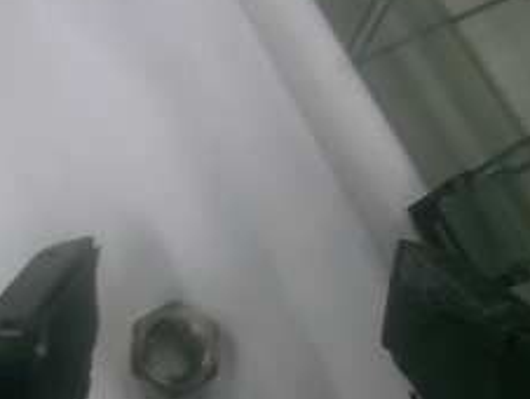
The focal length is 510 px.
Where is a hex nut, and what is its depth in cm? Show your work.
Position in the image: (177, 348)
Endpoints: (175, 301), (175, 397)
Size in the image = 397 - 301 = 96 px
True size ~ 2.3 cm
Distance = focal length * true size / size in the image = 510 * 2.3 / 96 = 12.2 cm
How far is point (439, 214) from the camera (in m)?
0.12
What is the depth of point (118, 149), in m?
0.14
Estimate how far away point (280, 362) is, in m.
0.13
